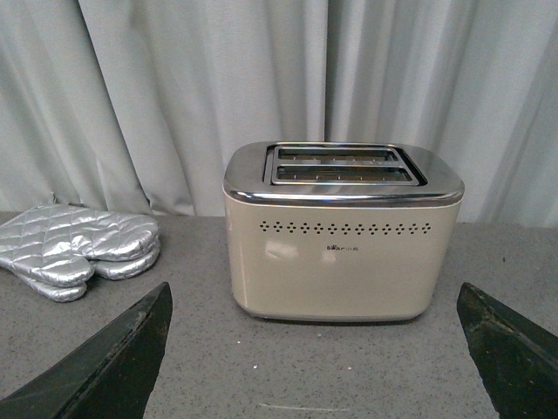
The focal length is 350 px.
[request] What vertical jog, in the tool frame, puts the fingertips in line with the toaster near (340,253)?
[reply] down: 147 mm
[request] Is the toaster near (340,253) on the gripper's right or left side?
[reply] right
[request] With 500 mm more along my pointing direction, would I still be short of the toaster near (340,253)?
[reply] no
